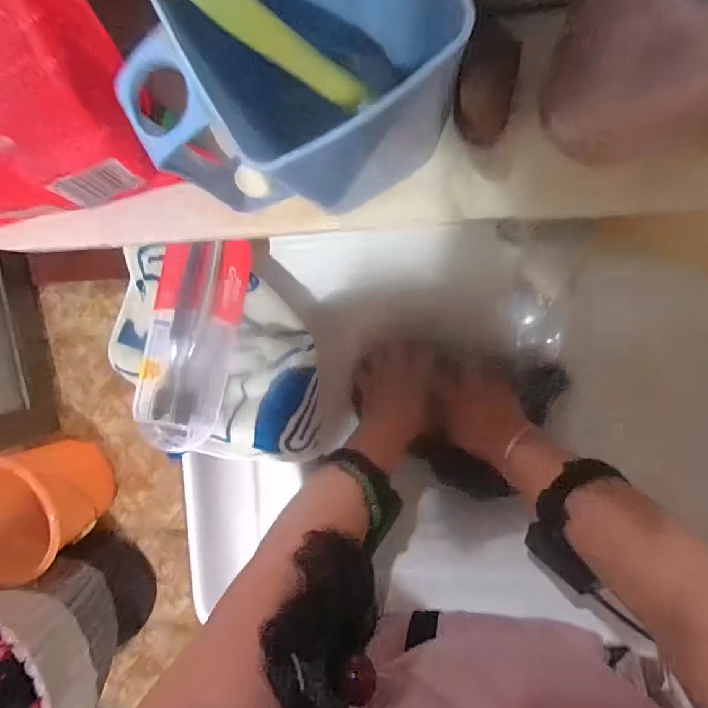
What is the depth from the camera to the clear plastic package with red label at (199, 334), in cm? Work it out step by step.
Edges: (213, 241), (166, 453)
Physical size across the view: about 20.7 cm
Apparent size = sqrt((213 - 166)^2 + (453 - 241)^2) = 217 px
Focal length: about 460 px
Depth = focal length * physical size / apparent size = 460 * 20.7 / 217 = 43.9 cm
